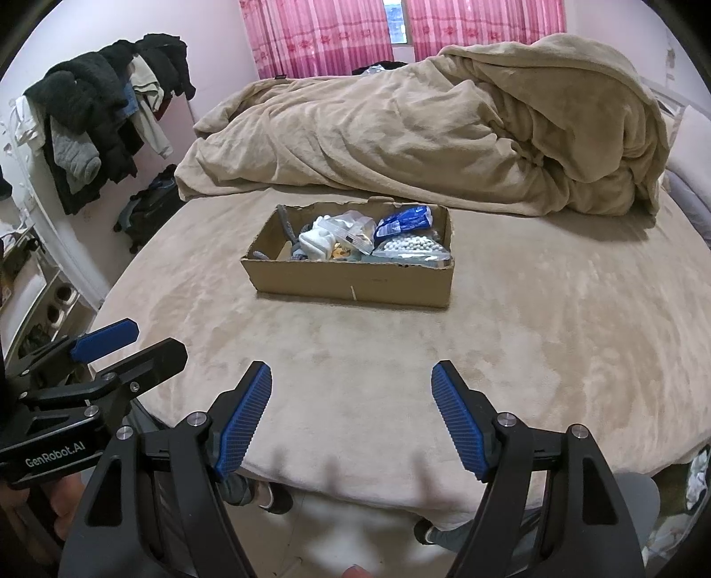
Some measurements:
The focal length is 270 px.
Prompt: From this vantage point, how far off is the point at (342, 353)?
Options: 11.9 centimeters | 18.6 centimeters | 29.2 centimeters | 7.6 centimeters
Response: 29.2 centimeters

Prompt: Okay, the point at (245, 201) versus the point at (443, 455): which one's closer to the camera?
Options: the point at (245, 201) | the point at (443, 455)
Response: the point at (443, 455)

Prompt: i need the depth for the point at (171, 344)
Options: 11.5 centimeters | 17.9 centimeters
Response: 11.5 centimeters

Prompt: Estimate the distance that separates the point at (528, 398) and the point at (342, 353).
Options: 13.3 centimeters | 8.5 centimeters | 32.4 centimeters | 20.8 centimeters
Response: 20.8 centimeters

Prompt: closest to cam between the point at (528, 398) and the point at (453, 172)?
Options: the point at (528, 398) | the point at (453, 172)
Response: the point at (528, 398)

Prompt: What's the range from the camera to the point at (267, 98)?
Options: 43.3 centimeters | 64.0 centimeters
Response: 64.0 centimeters

